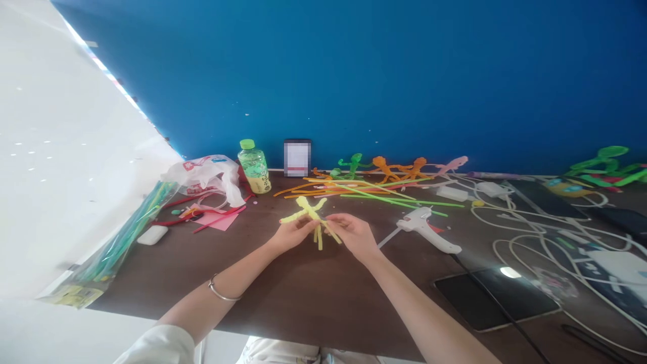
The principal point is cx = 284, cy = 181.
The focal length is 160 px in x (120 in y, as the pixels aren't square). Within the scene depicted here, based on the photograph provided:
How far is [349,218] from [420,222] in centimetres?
18.2

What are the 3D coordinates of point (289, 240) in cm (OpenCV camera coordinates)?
(0.9, 14.6, 29.8)

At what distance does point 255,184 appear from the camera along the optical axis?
439 millimetres

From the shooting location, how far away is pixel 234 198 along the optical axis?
37.9cm

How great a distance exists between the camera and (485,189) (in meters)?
0.445

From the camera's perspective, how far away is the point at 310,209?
33.2 centimetres

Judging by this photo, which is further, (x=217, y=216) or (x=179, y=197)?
(x=179, y=197)

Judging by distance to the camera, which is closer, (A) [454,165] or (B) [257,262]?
(B) [257,262]

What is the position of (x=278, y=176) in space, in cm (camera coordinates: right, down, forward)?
(-2.2, -2.2, 54.4)

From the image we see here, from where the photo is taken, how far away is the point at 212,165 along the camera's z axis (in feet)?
1.330

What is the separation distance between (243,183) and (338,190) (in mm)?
292

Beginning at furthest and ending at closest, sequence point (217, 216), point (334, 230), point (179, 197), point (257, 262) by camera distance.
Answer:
point (179, 197) > point (217, 216) > point (334, 230) > point (257, 262)

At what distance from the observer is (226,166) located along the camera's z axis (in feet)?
1.273

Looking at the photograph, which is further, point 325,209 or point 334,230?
point 325,209

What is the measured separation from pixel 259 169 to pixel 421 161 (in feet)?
1.520

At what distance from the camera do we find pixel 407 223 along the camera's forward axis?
0.359 m

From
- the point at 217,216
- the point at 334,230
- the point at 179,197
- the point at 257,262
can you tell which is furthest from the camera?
the point at 179,197

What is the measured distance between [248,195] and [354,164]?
1.121ft

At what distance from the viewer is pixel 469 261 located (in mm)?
300

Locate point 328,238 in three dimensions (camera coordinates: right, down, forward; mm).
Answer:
(100, 174, 370)

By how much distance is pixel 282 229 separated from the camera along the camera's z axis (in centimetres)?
31.7

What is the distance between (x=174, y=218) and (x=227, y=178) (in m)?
0.219

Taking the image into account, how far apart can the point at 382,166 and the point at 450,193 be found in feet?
0.619
